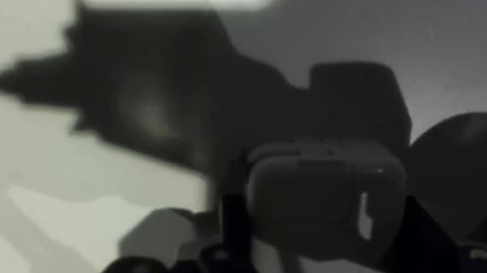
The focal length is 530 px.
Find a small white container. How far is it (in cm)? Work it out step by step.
Location: (307, 203)
Edge pixels: (247, 186), (404, 210)
Size in pixels = sqrt((404 - 247)^2 + (210 - 186)^2) = 159 px
Real size: about 4.5 cm
Depth = focal length * real size / size in pixels = 530 * 4.5 / 159 = 15.0 cm
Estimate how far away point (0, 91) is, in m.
0.17
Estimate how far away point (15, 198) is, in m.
0.18
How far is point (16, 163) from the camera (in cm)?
17.2
